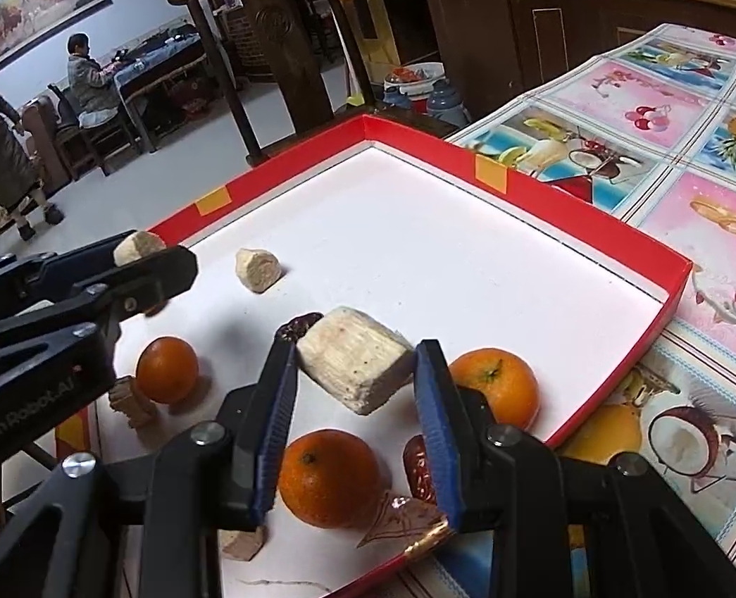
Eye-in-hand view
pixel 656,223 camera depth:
0.213m
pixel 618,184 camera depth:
0.244m
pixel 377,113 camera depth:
1.108m
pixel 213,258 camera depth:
0.275m
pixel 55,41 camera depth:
3.093m
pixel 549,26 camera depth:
1.140m
